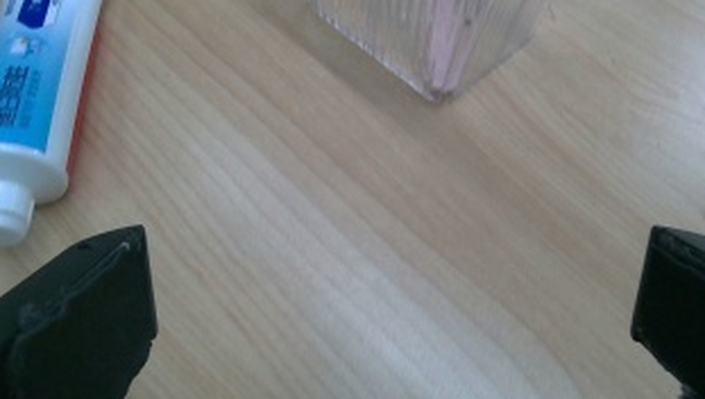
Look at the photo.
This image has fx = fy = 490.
which is deeper point <193, 94> or point <703, 334>
Point <193, 94>
Which is closer: point <121, 273>, point <533, 48>?
Point <121, 273>
Depth of point <320, 150> from the viewer, in centimeters? No need to be exact.
22 cm
How far away does point <436, 257> sit from the point where this was shot, in centimeters? No need to be exact.
20 cm
How far away does point <227, 78> sit from the point where this was shot, in centimeters? No need to be exact.
24 cm
